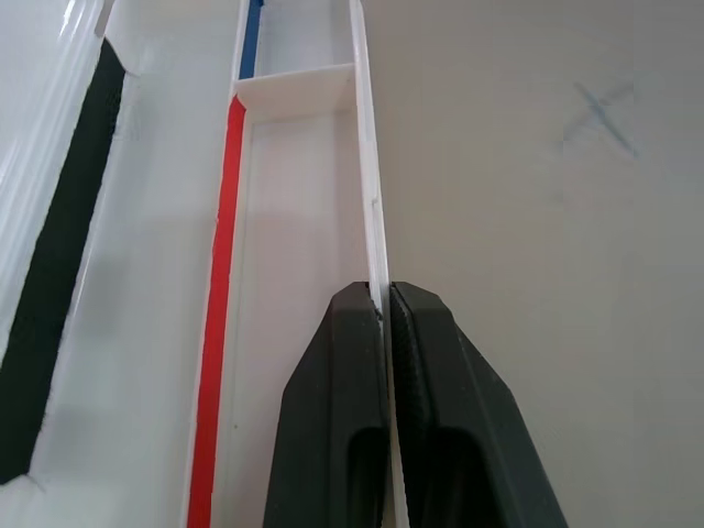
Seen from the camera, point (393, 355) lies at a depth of 82 millimeters.
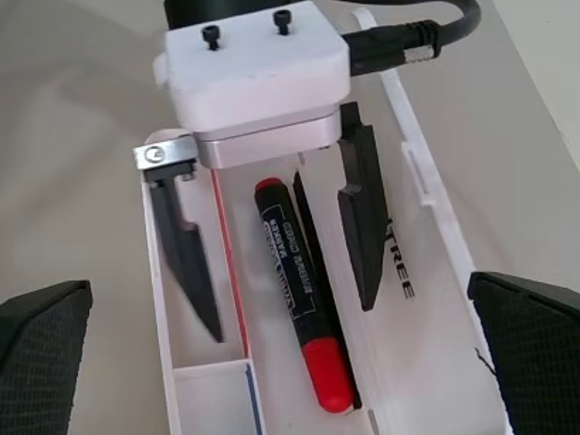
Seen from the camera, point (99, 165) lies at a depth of 317 millimeters.
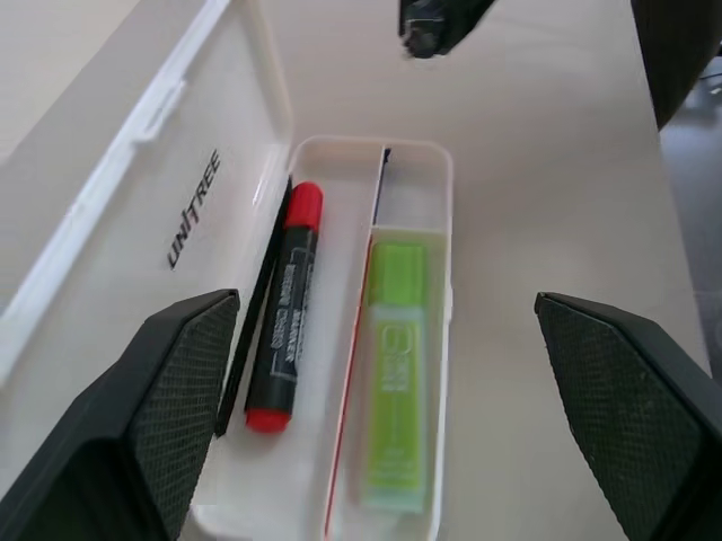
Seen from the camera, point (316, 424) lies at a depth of 191 millimeters.
